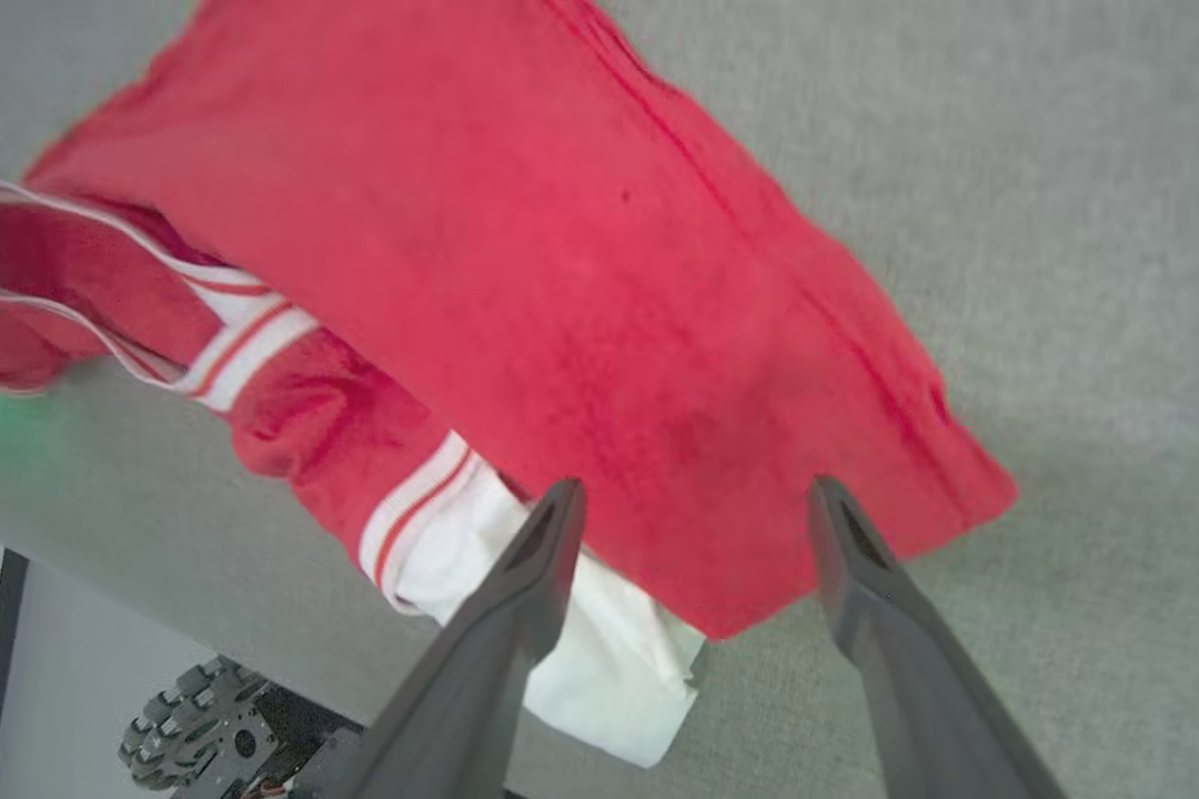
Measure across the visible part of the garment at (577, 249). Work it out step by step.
Actual span ≈ 12.1 cm
Edges: (457, 430), (681, 94)
Apparent span = √((681 − 457)² + (430 − 94)²) = 404 px
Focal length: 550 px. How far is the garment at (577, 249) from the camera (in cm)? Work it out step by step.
Depth = focal length × actual span / apparent span = 550 × 12.1 / 404 = 16.5 cm
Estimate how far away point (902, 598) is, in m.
0.07
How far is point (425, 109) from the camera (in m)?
0.18
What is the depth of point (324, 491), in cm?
16.3
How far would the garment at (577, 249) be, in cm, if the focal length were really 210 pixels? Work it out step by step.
Depth = focal length × actual span / apparent span = 210 × 12.1 / 404 = 6.3 cm
